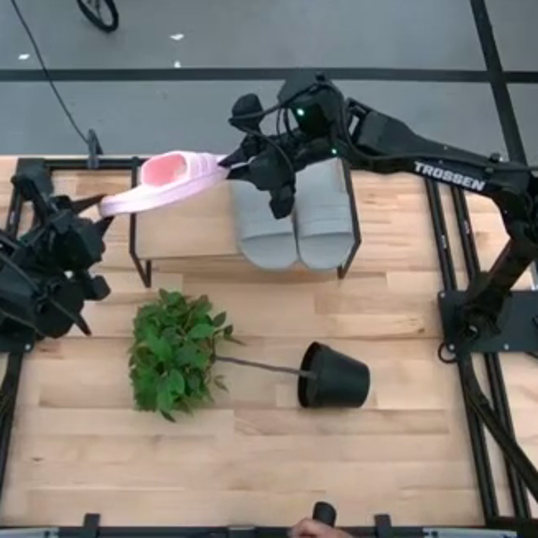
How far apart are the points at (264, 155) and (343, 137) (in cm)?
11.1
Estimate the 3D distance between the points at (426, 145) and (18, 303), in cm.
53.3
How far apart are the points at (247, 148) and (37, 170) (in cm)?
31.1
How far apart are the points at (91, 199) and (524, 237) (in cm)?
56.5
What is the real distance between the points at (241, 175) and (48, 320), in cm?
39.2
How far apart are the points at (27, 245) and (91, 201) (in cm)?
11.6
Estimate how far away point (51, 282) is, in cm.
52.4
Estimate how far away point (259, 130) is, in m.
0.778
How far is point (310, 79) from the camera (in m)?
0.698
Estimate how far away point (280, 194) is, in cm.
74.6
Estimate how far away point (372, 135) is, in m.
0.694
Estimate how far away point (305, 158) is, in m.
0.760
